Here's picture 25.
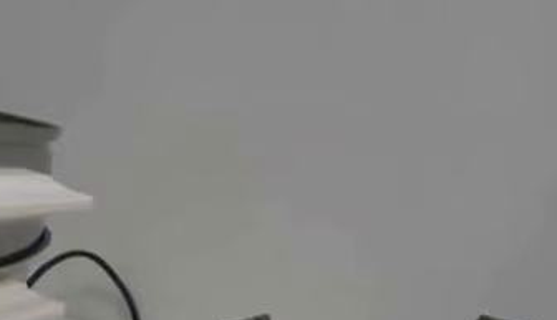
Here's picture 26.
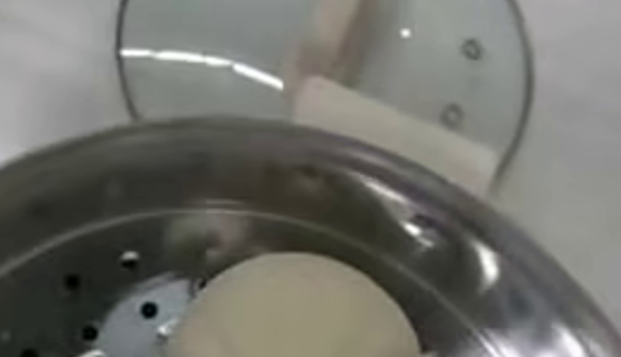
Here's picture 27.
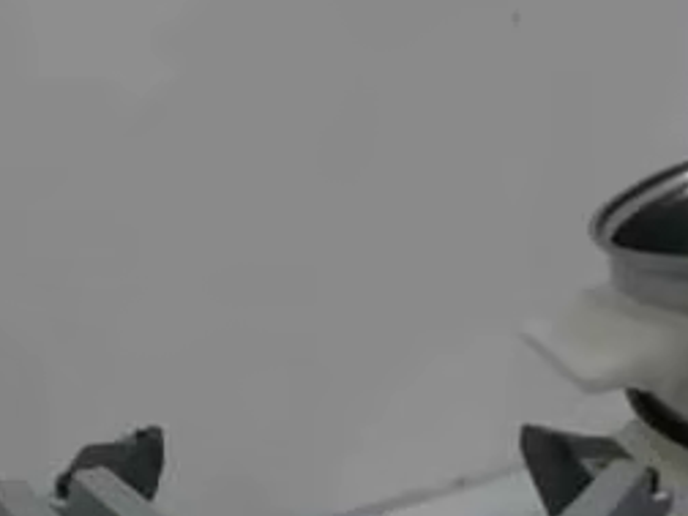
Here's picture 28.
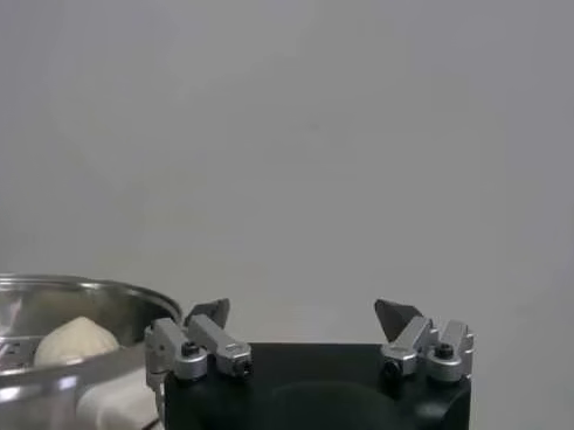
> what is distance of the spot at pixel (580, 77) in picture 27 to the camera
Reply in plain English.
65cm, roughly.
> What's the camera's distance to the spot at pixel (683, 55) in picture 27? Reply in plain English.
65cm, roughly.
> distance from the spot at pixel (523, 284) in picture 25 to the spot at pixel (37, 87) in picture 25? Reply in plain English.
About 57cm apart.
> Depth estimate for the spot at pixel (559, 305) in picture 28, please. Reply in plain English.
The depth is 44cm.
